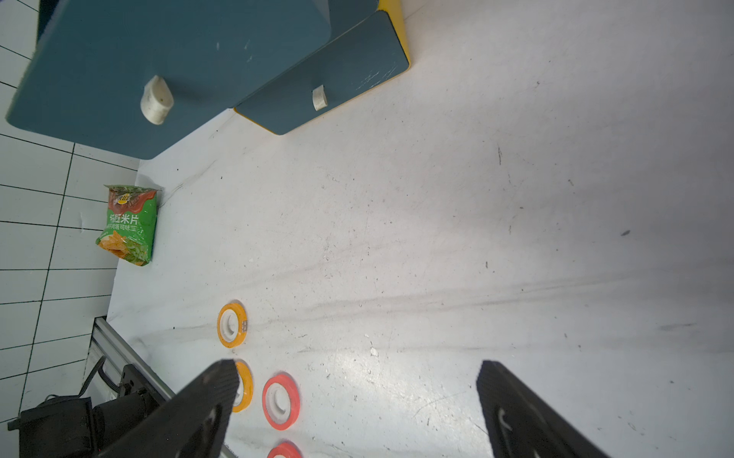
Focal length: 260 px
(1) Quick check: is the green snack bag near column 126, row 239 more than 0.16 meters wide? (Y/N)
Solution: N.
(2) Starting from the green snack bag near column 126, row 239, which way in the image do you go to reach the orange-yellow tape roll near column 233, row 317: up or down?
Solution: Down.
